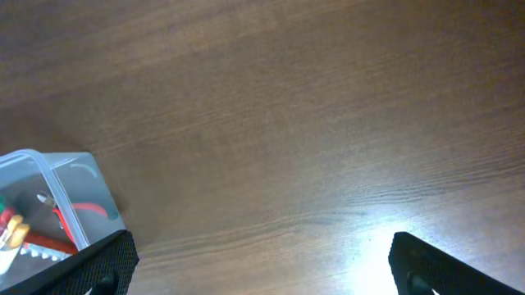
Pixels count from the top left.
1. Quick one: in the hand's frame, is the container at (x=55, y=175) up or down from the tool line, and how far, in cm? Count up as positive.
-6.9
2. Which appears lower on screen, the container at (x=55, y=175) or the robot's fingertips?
the robot's fingertips
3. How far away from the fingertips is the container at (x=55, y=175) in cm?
27.5
